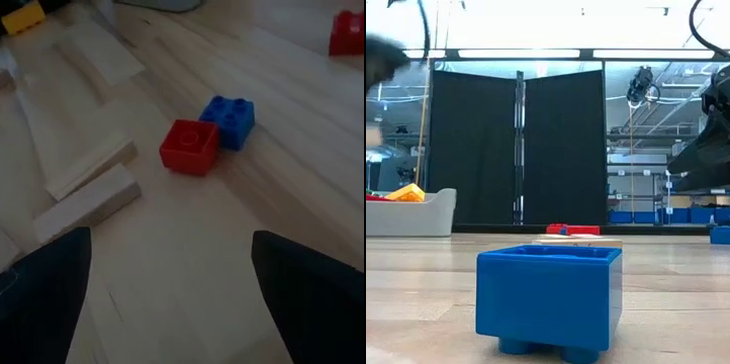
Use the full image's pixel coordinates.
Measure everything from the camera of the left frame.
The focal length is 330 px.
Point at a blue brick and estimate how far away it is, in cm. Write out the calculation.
Location: (228, 119)
Edges: (205, 108), (249, 131)
Size in pixels = sqrt((249 - 205)^2 + (131 - 108)^2) = 50 px
Physical size ≈ 3.6 cm
Distance = focal length * physical size / size in pixels = 330 * 3.6 / 50 = 23.8 cm
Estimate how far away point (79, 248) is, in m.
0.090
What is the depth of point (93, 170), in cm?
24.2
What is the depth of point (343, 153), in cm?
20.9
